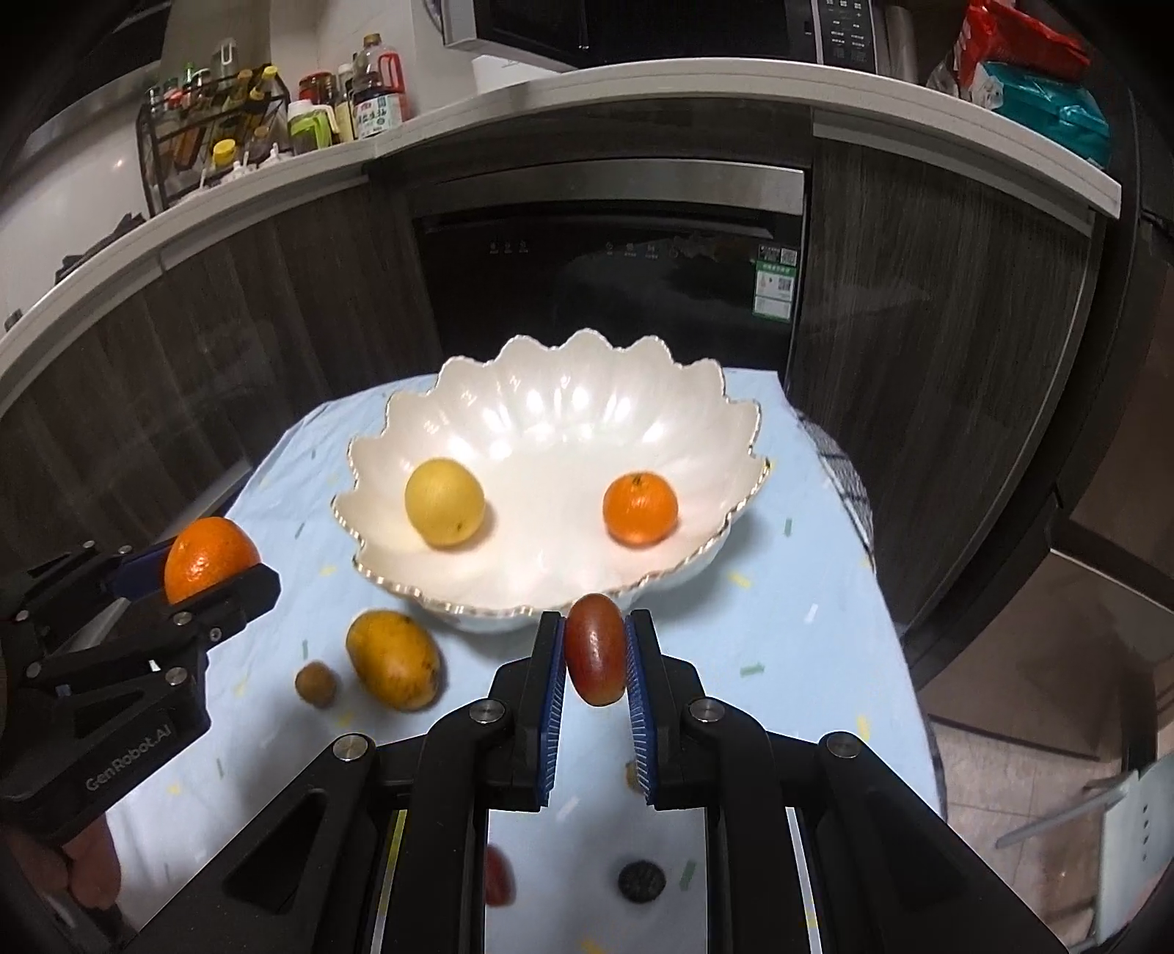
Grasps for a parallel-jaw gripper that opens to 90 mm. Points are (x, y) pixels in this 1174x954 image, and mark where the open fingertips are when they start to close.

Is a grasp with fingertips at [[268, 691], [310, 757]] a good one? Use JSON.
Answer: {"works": false, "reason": "misses"}

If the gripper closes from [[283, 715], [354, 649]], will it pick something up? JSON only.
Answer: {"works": false, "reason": "blocked"}

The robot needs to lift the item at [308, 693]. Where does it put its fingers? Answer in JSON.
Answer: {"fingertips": [[299, 656], [349, 721]]}

